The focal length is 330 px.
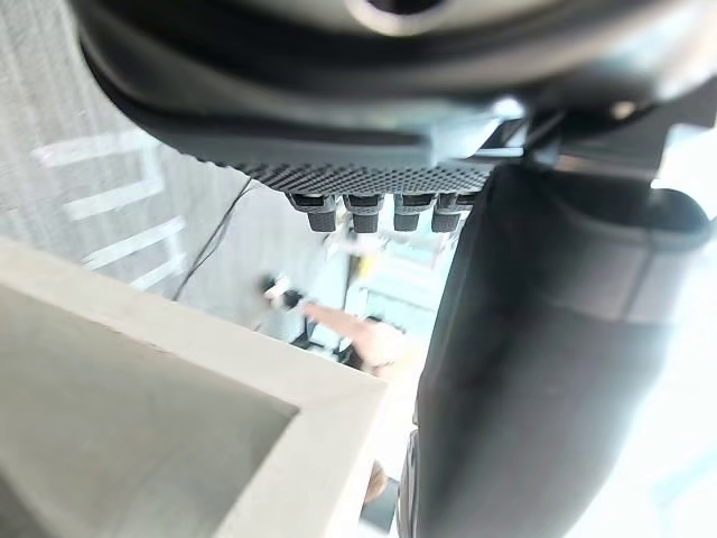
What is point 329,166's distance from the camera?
6.3cm

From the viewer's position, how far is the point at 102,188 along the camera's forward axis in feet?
2.55

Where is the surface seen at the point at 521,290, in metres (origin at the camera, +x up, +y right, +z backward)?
(-0.001, 0.022, -0.050)

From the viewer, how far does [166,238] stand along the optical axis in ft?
3.29

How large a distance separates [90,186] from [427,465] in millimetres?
971

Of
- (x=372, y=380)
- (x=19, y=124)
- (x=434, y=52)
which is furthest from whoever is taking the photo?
(x=19, y=124)

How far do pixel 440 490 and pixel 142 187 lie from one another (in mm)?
1057

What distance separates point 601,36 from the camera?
3.5cm

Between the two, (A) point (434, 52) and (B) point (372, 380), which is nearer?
(A) point (434, 52)

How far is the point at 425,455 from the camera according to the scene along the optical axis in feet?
0.24

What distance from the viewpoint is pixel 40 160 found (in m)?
0.64

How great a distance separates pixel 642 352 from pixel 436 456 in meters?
0.04

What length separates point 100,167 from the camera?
0.76 metres

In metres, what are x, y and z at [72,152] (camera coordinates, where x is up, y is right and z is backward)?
(0.278, -0.629, -0.693)

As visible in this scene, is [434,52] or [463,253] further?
[463,253]

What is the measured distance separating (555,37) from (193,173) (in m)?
1.19

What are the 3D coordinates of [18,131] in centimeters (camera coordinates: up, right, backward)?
(28.2, -64.8, -59.3)

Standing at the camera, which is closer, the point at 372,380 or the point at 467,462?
the point at 467,462

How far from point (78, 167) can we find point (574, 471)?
0.98 metres

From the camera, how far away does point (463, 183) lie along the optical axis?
0.234 ft

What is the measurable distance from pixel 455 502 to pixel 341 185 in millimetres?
74

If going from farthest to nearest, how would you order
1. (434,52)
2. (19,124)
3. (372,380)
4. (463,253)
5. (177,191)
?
(177,191)
(19,124)
(372,380)
(463,253)
(434,52)

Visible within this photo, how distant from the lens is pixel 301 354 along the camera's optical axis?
11.53 inches
